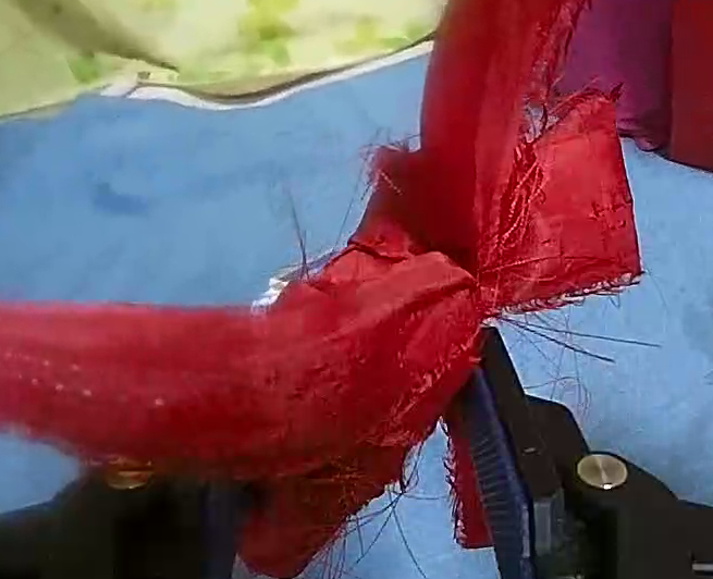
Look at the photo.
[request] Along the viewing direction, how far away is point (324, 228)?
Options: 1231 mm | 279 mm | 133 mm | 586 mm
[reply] 586 mm
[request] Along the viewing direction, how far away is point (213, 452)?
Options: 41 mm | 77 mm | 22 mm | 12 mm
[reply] 77 mm
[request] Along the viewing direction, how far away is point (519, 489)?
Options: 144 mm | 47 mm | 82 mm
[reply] 82 mm
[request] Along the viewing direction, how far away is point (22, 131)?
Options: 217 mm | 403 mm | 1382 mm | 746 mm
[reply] 746 mm
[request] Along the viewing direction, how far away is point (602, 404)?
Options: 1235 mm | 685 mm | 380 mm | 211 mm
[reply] 380 mm
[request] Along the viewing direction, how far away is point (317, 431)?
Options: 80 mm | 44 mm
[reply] 80 mm
